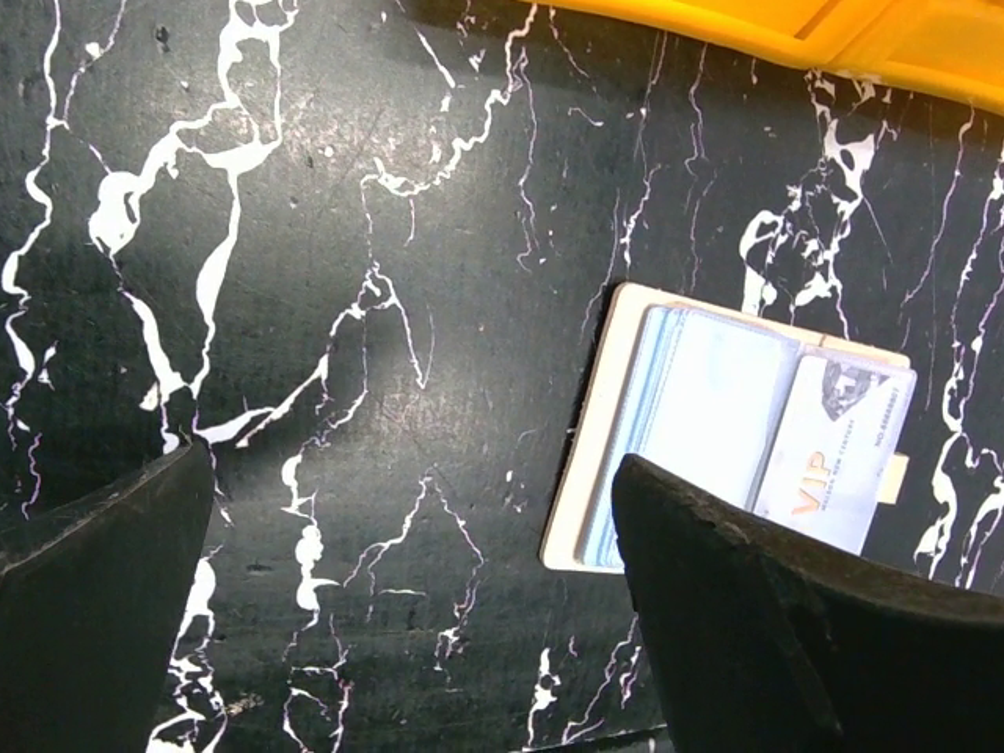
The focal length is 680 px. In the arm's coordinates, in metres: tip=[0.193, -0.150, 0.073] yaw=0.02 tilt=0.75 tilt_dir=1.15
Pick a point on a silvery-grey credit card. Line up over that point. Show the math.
Silvery-grey credit card: at (847, 403)
Going straight down, the gripper lands at: (336, 403)
Error right in the picture ≈ 0.204 m
Error up in the picture ≈ -0.014 m
Picture right, in the arm's axes = (cos(yaw), sin(yaw)) = (cos(0.02), sin(0.02)) = (1.000, 0.020)
Picture up, in the arm's axes = (-sin(yaw), cos(yaw)) = (-0.020, 1.000)
Move = error right × picture right + error up × picture up = 0.204 × (1.000, 0.020) + (-0.014) × (-0.020, 1.000) = (0.204, -0.010) m
New position = tip + move = (0.193, -0.150) + (0.204, -0.010) = (0.397, -0.160) m
Distance to move = √(0.204² + (-0.010)²) = 0.204 m
Lined up before the move (within 0.02 m)? 0.204 ≥ 0.02, so no
